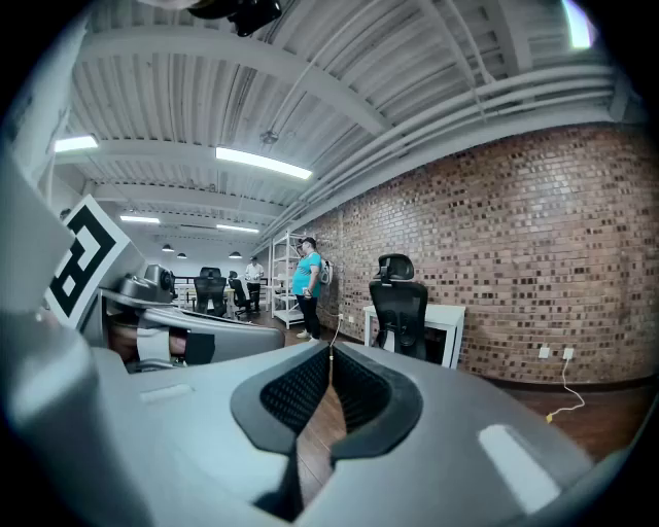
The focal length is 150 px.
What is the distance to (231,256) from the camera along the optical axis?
4616 millimetres

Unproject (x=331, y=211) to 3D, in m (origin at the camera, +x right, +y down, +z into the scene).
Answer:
(-0.019, -1.076, 2.913)

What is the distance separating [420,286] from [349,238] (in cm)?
175.0

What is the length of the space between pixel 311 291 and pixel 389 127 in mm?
2346

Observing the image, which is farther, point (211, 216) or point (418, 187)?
point (211, 216)

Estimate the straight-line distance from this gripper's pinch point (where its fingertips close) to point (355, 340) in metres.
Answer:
2.446

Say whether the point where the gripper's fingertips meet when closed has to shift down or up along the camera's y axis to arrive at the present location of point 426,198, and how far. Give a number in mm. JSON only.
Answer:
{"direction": "up", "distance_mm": 820}

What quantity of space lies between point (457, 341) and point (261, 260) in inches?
215.59

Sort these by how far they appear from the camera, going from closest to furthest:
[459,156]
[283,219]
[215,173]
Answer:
1. [459,156]
2. [215,173]
3. [283,219]

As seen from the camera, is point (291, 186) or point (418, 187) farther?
point (291, 186)

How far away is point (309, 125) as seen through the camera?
5.100 ft

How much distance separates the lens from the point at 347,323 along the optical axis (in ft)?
7.974

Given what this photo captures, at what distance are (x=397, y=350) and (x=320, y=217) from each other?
2850 millimetres

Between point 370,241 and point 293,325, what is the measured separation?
89.73 inches

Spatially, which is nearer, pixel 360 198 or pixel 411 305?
pixel 411 305

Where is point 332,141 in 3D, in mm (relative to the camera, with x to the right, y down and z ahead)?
(1, -1777, 1847)

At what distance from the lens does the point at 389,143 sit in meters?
1.561

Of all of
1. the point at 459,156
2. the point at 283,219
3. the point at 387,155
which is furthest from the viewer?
the point at 283,219

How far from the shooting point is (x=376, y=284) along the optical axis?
3.829 ft

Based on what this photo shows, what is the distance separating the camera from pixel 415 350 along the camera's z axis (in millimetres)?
919

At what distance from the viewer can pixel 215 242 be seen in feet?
14.493

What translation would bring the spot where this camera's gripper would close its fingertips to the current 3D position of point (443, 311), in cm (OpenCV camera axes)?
(94.9, 32.5, 101.7)

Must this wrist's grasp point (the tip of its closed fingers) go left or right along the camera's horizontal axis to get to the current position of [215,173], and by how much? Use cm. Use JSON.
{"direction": "left", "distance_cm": 221.4}

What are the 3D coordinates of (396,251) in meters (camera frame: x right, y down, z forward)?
(0.791, -0.184, 1.802)

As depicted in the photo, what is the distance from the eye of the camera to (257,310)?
4225 millimetres

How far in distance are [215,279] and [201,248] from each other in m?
3.203

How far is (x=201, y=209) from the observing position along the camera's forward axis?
12.074 ft
